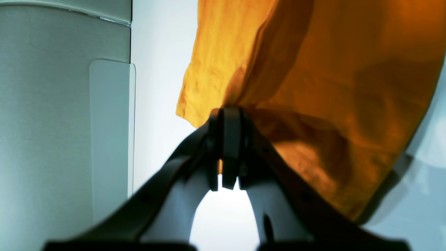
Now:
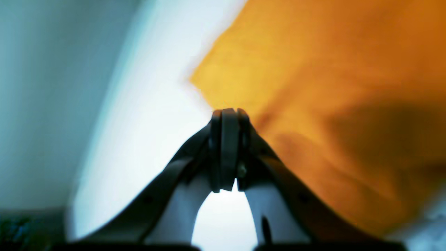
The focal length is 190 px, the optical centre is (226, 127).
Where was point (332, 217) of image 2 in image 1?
on the gripper
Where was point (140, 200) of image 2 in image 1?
on the gripper
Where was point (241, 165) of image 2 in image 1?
on the gripper
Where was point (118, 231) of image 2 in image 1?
on the gripper
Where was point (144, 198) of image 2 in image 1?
on the gripper
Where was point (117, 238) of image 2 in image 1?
on the gripper
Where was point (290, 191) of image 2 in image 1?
on the gripper
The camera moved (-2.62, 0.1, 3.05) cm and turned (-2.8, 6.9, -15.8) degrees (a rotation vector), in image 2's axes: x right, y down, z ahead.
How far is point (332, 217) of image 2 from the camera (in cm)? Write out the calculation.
In image 1: it moves with the camera, so can't triangulate
Depth: about 5.4 cm
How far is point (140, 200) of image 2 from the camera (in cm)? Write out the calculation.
In image 1: it moves with the camera, so can't triangulate
Depth: about 5.9 cm
